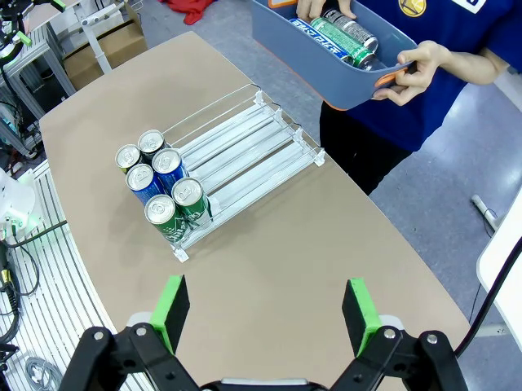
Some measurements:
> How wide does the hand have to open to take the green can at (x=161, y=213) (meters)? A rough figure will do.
Probably around 0.05 m.
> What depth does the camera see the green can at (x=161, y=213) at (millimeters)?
About 451 mm from the camera.
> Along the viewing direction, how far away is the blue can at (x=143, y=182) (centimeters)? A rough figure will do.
It's roughly 47 cm from the lens.
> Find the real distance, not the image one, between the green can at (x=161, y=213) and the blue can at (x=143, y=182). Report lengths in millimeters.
Best guess: 69 mm.
